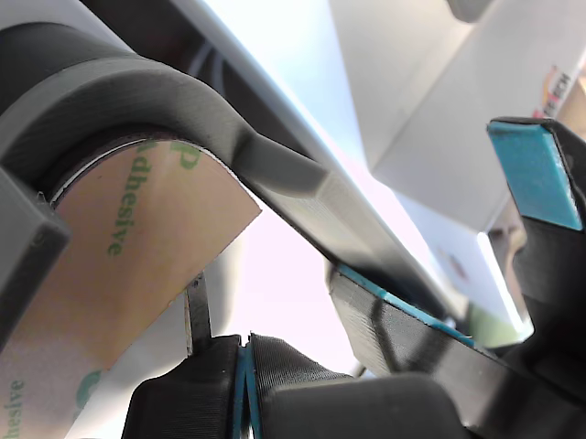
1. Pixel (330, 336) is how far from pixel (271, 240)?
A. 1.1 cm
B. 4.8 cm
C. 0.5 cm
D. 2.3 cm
B
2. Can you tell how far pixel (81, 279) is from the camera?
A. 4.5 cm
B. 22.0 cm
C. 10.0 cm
C
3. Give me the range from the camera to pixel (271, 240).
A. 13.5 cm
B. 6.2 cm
A
